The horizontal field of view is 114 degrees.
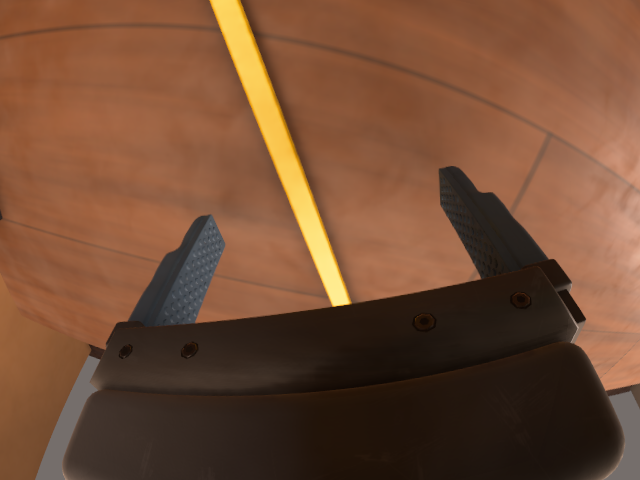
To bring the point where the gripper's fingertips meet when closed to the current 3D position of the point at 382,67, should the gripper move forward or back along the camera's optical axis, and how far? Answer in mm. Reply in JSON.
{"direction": "back", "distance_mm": 20}

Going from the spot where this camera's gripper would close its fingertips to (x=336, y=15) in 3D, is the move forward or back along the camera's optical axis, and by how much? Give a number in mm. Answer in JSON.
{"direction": "back", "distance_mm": 33}

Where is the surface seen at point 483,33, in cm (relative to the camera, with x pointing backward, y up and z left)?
(-11.8, 9.9, -7.8)

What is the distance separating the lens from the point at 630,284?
8.43 inches

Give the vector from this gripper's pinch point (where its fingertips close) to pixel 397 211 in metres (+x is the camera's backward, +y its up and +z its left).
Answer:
(-0.025, 0.001, -0.041)

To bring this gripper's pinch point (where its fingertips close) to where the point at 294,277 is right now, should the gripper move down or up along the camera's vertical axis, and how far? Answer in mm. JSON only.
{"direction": "down", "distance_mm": 39}

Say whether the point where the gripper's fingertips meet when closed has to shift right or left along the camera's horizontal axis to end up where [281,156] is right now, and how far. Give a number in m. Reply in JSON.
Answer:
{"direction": "left", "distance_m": 0.021}

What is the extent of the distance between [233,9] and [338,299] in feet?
0.572

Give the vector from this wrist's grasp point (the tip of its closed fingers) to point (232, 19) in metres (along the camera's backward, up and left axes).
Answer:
(0.039, 0.080, 0.040)

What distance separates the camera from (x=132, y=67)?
129 millimetres

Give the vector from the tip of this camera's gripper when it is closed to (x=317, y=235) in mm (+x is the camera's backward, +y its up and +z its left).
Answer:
(-25, -13, 4)

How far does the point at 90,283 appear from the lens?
0.218 metres

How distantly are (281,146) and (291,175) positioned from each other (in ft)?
0.052

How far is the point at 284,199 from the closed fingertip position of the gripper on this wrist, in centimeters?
3.1

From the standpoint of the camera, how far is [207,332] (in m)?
0.069

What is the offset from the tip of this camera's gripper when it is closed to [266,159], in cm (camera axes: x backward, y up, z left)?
(-0.8, 2.6, 3.0)

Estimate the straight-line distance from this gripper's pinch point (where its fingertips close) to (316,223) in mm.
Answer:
22

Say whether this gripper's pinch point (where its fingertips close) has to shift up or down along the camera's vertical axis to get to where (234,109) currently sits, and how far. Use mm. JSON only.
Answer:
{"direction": "up", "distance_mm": 48}

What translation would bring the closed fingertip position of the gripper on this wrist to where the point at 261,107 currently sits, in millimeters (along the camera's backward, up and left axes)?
(15, 45, 29)
